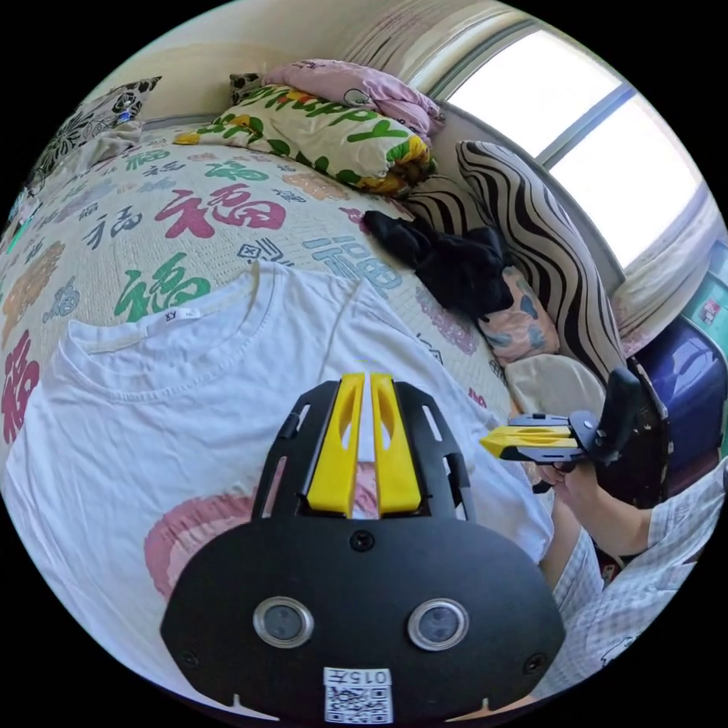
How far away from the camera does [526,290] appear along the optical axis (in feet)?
1.460

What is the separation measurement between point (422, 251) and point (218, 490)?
1.638 ft

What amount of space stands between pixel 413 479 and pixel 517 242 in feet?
2.315

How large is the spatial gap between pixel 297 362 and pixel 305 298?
0.282ft

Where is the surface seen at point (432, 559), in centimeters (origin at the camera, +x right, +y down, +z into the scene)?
(1.6, 4.7, 3.9)

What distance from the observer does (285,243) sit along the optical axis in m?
0.279

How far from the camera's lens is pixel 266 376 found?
0.600 ft

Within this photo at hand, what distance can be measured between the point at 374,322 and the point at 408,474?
23.7 centimetres

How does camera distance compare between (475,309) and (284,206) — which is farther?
(475,309)

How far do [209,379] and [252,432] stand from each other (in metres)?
0.059

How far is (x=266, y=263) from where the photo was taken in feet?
0.802

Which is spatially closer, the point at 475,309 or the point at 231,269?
the point at 231,269

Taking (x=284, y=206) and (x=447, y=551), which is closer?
(x=447, y=551)

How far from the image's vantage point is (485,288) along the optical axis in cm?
39.8

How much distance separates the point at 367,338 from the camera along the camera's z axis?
26.5 cm

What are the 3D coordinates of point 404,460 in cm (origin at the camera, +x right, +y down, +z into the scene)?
(1.4, 3.4, 7.2)

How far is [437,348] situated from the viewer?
12.94 inches

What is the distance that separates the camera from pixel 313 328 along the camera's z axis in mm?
233

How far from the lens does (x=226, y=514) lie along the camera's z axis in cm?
11.7

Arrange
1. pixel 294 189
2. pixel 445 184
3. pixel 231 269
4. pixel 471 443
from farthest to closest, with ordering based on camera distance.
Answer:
pixel 445 184, pixel 294 189, pixel 471 443, pixel 231 269

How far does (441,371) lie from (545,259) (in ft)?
1.567

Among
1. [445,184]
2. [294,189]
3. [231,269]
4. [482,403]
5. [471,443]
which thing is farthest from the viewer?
[445,184]

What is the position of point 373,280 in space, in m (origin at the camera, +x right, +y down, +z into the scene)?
(0.015, -0.131, 0.332)
